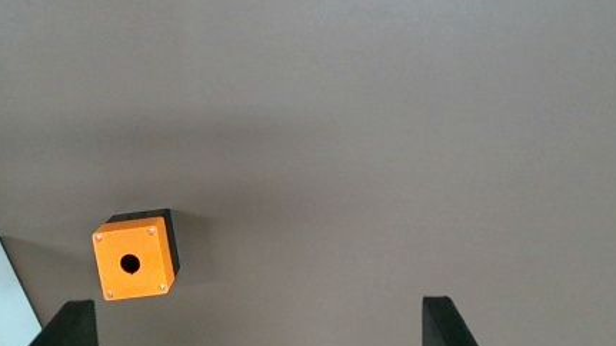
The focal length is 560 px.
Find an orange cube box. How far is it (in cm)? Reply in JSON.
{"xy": [136, 249], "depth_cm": 59.0}
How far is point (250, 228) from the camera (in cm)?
65.1
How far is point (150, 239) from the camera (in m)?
0.59
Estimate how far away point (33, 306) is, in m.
0.67
